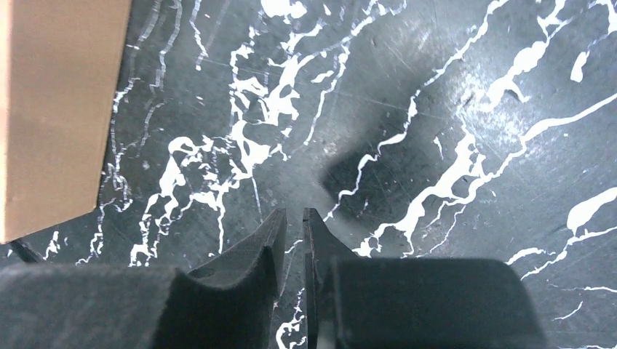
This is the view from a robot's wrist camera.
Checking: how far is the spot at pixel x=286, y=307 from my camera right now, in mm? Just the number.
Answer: 219
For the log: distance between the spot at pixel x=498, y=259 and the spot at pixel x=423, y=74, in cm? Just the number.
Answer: 10.3
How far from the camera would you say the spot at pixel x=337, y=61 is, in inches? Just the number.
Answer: 6.4
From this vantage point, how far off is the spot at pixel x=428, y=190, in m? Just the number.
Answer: 0.166
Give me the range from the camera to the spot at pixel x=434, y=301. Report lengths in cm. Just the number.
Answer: 3.1
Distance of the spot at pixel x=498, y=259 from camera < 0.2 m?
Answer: yes
